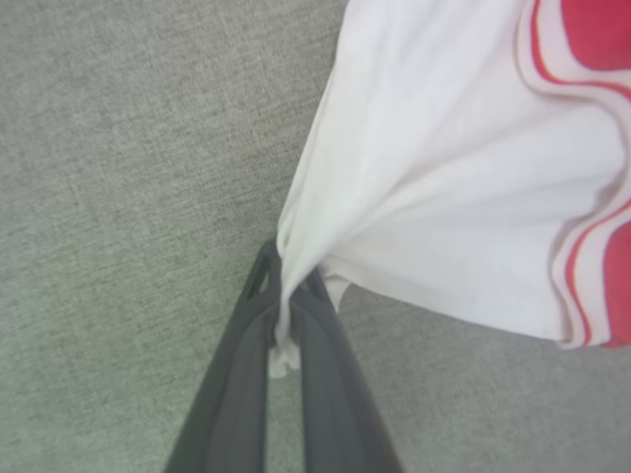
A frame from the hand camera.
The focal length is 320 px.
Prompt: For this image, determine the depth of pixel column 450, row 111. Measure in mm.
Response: Around 103 mm.

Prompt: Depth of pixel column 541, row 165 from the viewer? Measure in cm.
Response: Around 10.5 cm.

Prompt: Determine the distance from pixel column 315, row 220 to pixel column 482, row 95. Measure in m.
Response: Around 0.068 m.

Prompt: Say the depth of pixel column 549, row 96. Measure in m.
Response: Around 0.108 m.

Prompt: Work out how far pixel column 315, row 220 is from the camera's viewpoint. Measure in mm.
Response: Around 98 mm.

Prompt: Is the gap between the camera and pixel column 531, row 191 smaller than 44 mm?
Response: Nope.

